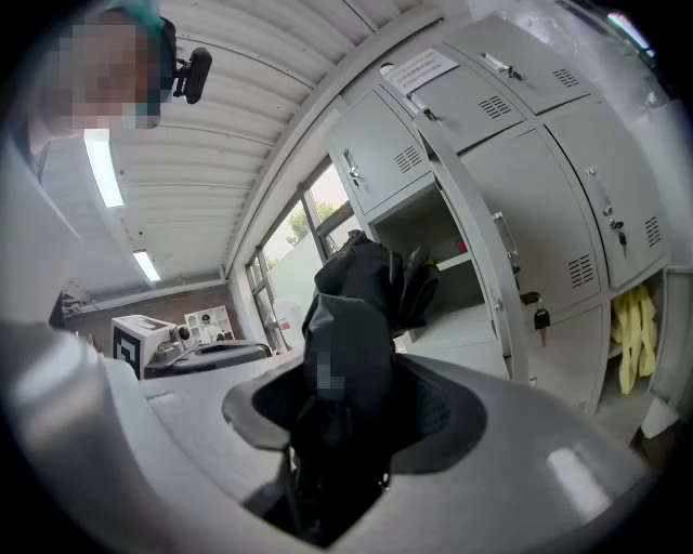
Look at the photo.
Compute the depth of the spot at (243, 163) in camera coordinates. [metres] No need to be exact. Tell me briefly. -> Its depth is about 1.5 metres.
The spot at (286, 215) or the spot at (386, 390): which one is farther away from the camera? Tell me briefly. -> The spot at (286, 215) is deeper.
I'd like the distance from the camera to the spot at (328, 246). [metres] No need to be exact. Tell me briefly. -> Approximately 1.8 metres.
